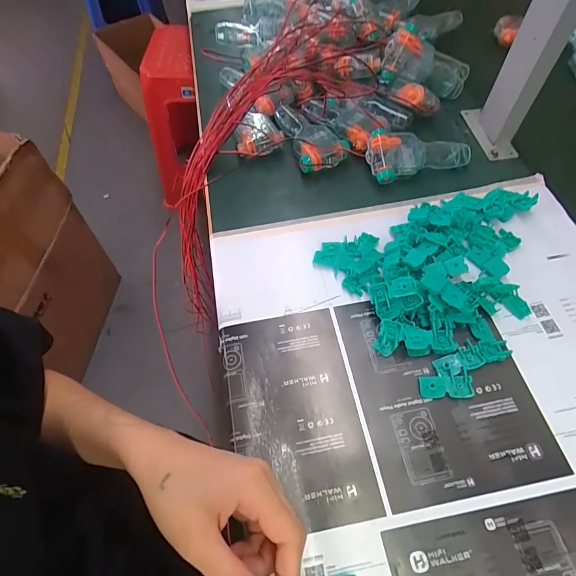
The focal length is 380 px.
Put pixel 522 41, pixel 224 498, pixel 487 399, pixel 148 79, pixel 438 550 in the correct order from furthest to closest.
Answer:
pixel 148 79 → pixel 522 41 → pixel 487 399 → pixel 438 550 → pixel 224 498

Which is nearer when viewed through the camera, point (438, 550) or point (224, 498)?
point (224, 498)

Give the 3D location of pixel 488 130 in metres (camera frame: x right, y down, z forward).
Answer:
(0.259, -0.203, 0.487)

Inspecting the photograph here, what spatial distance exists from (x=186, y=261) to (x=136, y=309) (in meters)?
0.697

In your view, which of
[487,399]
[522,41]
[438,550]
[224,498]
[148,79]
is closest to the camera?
[224,498]

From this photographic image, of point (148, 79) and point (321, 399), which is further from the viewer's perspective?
point (148, 79)

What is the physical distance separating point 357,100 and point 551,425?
0.428 meters

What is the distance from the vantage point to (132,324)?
4.111ft

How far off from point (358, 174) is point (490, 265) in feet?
0.617

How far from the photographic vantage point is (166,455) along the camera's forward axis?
255mm

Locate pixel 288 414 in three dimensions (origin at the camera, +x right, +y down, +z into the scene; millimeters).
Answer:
(1, 109, 326)

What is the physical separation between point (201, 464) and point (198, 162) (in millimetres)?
393

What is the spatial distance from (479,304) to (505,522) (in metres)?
0.175

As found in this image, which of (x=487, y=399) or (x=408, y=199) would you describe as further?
(x=408, y=199)

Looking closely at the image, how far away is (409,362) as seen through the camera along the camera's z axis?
0.345m

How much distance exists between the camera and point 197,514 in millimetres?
227

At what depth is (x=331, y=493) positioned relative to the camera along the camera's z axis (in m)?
0.293

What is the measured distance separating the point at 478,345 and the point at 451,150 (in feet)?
0.839

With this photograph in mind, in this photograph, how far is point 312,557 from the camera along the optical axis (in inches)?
10.70

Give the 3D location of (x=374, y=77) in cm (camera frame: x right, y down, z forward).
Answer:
(11.9, -28.9, 51.6)

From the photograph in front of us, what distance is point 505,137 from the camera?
479 millimetres

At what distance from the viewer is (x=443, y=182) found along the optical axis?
0.463m

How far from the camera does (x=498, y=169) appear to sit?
1.596 feet
